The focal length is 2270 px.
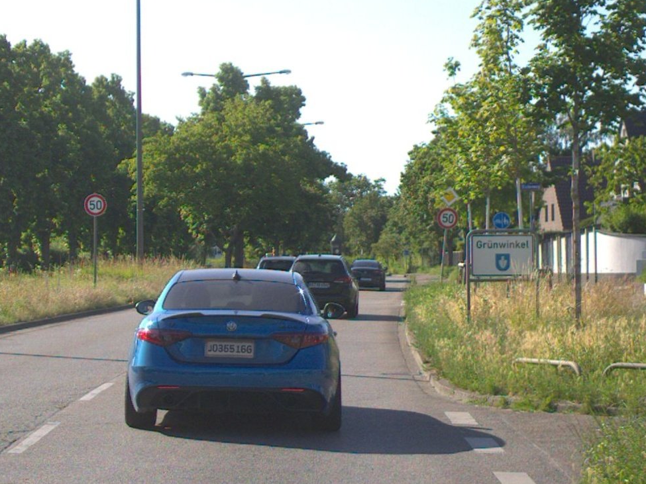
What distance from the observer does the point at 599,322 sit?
27.8 m

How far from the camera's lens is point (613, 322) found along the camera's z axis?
2868 cm

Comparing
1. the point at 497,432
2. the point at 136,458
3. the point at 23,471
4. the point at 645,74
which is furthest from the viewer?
the point at 645,74

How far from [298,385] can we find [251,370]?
40 cm

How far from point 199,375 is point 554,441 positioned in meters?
3.40

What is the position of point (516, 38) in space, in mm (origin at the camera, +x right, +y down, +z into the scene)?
(3113, -3263, 36713)

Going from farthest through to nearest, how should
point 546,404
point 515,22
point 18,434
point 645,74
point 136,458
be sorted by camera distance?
point 515,22
point 645,74
point 546,404
point 18,434
point 136,458

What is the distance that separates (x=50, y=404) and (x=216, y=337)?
483 centimetres

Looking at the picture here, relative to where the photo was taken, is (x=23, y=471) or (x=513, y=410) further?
(x=513, y=410)

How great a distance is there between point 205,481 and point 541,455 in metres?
3.66

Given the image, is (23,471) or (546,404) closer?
(23,471)

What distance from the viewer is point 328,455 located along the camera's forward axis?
18038 millimetres

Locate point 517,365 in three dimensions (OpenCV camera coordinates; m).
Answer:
(2.09, 1.32, 24.52)

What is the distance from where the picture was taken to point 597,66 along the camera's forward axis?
27.8 meters

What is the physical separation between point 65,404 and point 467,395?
481 cm

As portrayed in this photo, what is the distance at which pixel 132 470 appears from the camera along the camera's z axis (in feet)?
53.9

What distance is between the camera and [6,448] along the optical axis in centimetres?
1794

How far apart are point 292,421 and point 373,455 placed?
87cm

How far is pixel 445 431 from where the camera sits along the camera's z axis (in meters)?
20.5

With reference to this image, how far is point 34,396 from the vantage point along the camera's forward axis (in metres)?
23.9

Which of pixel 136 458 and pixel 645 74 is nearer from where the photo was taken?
pixel 136 458

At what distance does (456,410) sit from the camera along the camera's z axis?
2317 centimetres

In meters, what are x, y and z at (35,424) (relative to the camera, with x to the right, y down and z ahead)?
(-2.55, 1.61, 20.06)
